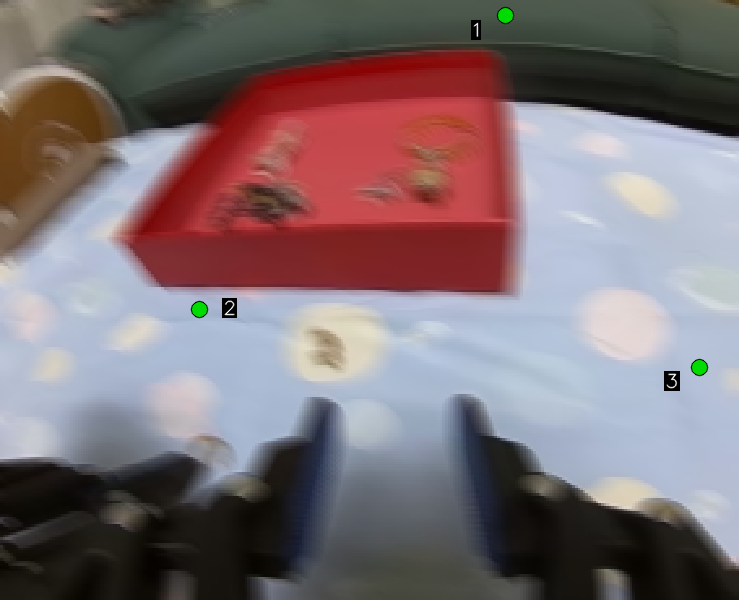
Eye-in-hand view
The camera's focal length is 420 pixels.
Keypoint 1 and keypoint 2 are 80 centimetres apart.
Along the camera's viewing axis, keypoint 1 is 66 centimetres out.
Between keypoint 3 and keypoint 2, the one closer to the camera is keypoint 3.
